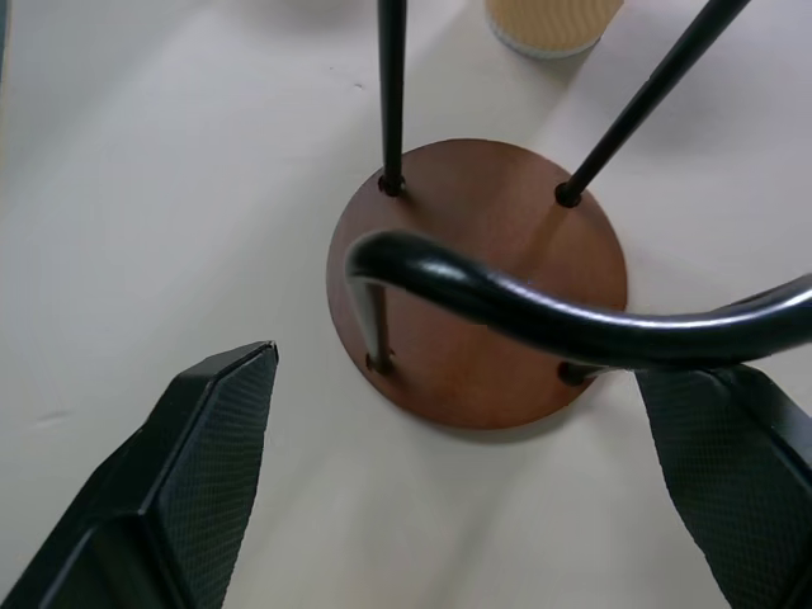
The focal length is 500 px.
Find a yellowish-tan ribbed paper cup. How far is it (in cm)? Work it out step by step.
Position in the image: (555, 27)
Edges: (491, 29), (605, 29)
Apparent span = 605 - 491 = 114 px
Real span ≈ 4.7 cm
Distance from the camera = focal length × real span / apparent span = 500 × 4.7 / 114 = 20.6 cm
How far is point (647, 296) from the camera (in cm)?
18.7
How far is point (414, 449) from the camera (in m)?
0.17
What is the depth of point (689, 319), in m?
0.06
